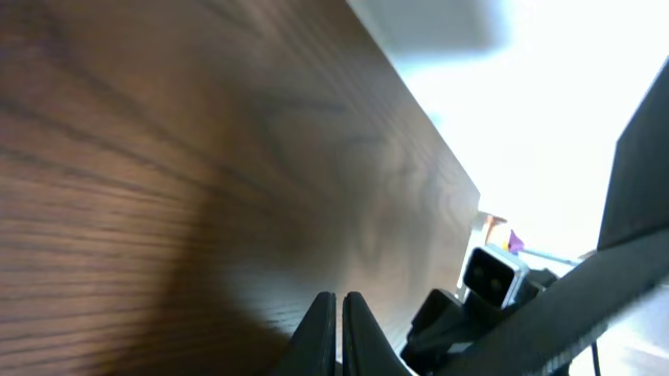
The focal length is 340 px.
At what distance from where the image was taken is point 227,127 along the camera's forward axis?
7.16 inches

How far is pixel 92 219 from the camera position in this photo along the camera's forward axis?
136mm

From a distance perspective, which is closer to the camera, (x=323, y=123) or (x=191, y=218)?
(x=191, y=218)

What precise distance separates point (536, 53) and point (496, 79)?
0.05 metres

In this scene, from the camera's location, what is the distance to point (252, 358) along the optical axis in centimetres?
24.2

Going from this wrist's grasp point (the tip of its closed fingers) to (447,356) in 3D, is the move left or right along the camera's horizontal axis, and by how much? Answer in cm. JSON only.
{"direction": "right", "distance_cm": 8.8}

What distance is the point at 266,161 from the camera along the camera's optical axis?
0.697 ft

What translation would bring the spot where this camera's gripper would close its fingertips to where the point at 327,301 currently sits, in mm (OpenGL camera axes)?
(-2, 5, 8)

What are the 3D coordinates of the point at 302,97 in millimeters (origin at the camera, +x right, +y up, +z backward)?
(-23, 61, -229)

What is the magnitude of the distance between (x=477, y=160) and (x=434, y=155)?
0.16 m

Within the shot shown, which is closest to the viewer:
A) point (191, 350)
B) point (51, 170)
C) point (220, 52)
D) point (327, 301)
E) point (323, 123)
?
point (327, 301)

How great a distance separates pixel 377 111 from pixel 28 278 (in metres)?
0.28

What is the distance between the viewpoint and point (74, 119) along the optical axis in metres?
0.12

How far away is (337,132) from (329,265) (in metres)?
0.12

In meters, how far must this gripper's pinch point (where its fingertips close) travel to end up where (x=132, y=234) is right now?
0.11

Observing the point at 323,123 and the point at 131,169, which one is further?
the point at 323,123

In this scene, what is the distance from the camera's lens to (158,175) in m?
0.15

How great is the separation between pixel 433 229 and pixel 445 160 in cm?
12.3

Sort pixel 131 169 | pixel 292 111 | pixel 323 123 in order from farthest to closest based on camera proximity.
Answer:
pixel 323 123
pixel 292 111
pixel 131 169

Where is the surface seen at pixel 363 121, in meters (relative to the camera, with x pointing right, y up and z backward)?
(0.023, 0.060, -0.306)

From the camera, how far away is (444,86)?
373 millimetres

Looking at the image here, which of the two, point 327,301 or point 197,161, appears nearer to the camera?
point 327,301

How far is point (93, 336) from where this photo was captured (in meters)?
0.14

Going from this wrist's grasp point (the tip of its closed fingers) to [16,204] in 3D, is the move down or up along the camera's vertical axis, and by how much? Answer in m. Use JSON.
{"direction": "up", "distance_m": 0.028}

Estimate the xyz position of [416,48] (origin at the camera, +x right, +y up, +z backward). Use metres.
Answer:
(0.072, 0.128, -0.308)

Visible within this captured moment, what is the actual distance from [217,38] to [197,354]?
0.577 feet

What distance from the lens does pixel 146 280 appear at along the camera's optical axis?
0.529ft
